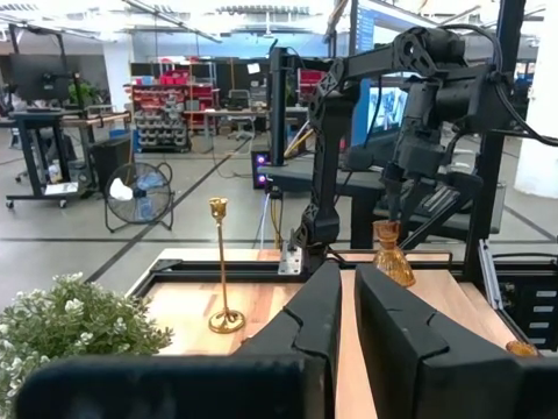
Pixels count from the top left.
I need the distance between the fingertips and the potted plant @ [52, 318]. (Unit: centimeters) Digits only. 30.7
